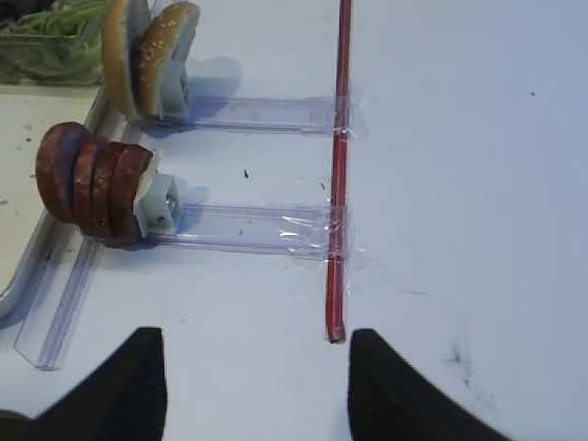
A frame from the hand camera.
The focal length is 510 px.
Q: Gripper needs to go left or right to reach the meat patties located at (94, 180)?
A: Measured against the claw, the meat patties located at (94, 180) lies left.
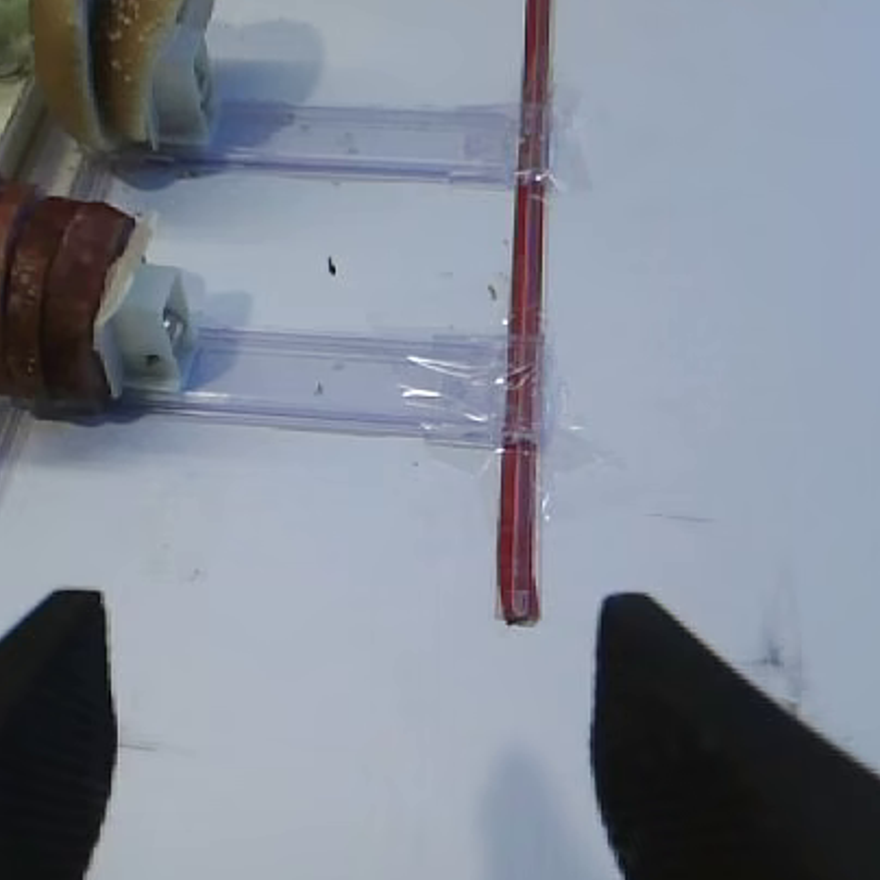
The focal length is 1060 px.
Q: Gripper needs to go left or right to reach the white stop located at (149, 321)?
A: Measured against the claw, the white stop located at (149, 321) lies left.
